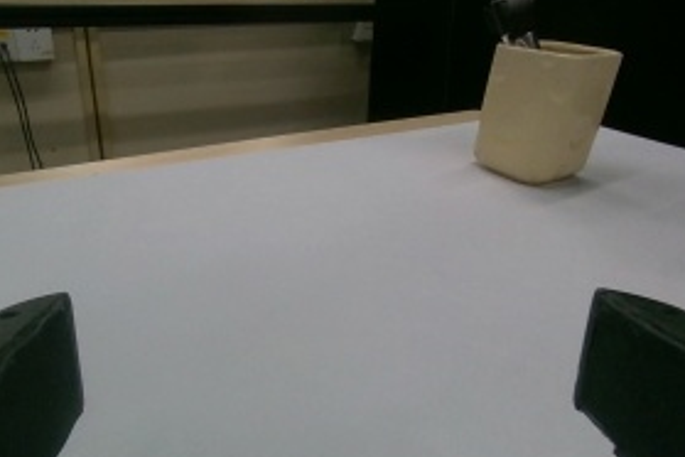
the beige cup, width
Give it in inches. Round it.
4 inches

